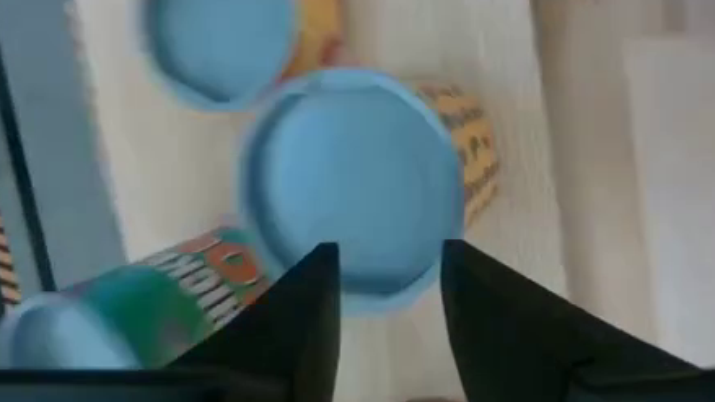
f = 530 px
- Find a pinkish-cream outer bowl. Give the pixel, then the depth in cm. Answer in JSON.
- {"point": null, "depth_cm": null}
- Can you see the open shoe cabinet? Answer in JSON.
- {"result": false}
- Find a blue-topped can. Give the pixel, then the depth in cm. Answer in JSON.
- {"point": [350, 184], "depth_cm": 14.4}
